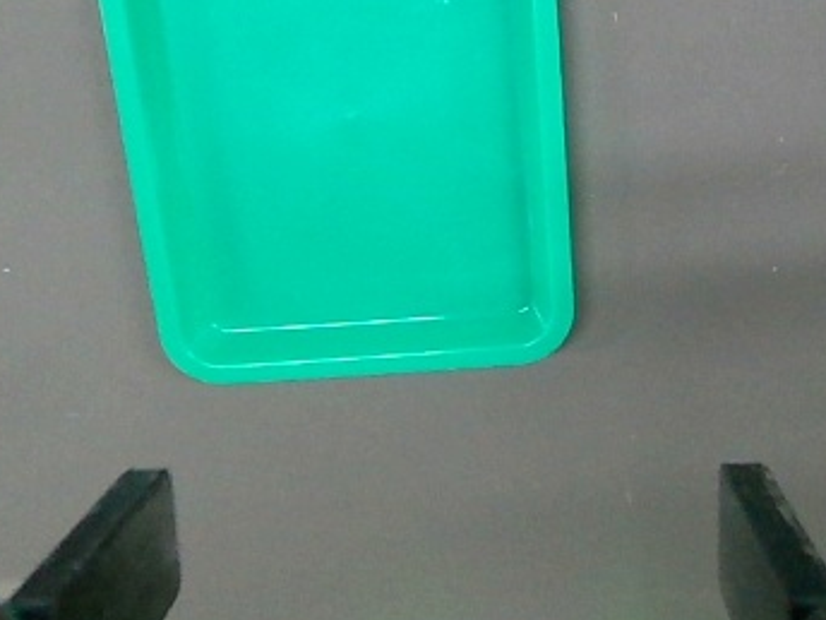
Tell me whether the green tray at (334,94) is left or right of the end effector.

Hmm, left.

